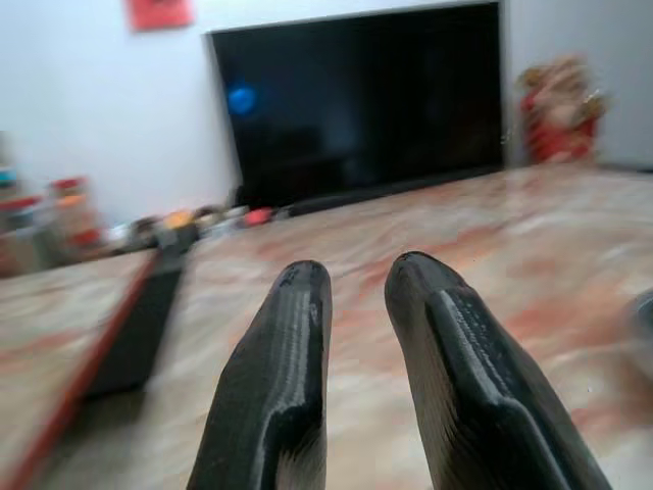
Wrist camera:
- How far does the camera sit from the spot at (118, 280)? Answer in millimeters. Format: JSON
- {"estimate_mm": 766}
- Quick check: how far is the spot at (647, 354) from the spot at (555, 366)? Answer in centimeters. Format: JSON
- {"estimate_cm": 7.0}
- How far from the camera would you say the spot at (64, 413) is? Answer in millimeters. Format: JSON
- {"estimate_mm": 390}
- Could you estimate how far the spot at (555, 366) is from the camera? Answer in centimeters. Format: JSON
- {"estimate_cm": 31.2}
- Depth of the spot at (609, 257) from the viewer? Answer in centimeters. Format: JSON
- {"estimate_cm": 47.8}
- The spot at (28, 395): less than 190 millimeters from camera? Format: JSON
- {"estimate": false}
